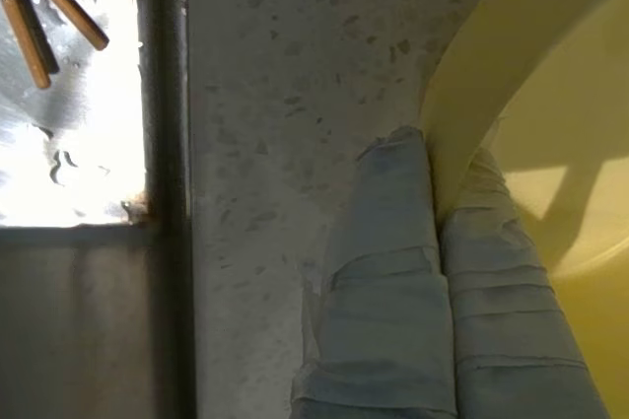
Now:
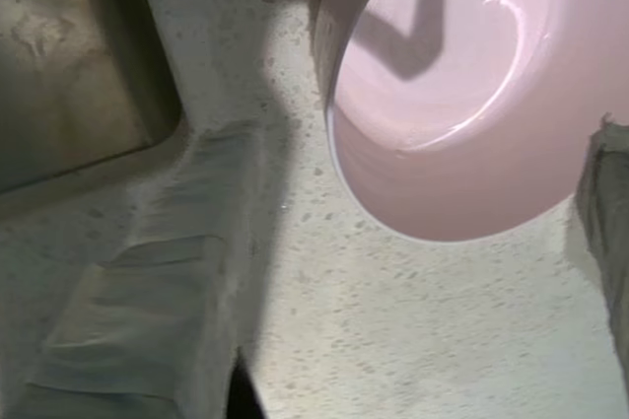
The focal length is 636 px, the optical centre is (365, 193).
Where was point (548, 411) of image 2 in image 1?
out of view
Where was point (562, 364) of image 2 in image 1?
out of view
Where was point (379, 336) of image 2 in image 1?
out of view
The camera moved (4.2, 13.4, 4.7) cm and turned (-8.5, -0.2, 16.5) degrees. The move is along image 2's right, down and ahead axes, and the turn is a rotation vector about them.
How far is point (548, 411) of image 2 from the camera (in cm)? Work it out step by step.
In image 1: out of view, so can't triangulate
Depth ≈ 41.3 cm
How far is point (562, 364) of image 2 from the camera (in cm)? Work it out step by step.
In image 1: out of view, so can't triangulate
Depth ≈ 38.9 cm
